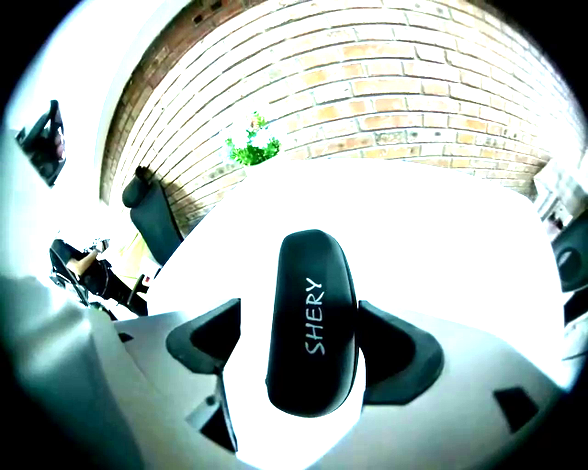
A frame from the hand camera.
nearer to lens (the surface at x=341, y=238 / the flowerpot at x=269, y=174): The surface at x=341, y=238
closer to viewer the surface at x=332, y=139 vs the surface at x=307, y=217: The surface at x=307, y=217
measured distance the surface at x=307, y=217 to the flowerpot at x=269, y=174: 134 mm
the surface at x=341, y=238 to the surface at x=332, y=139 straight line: 421 mm
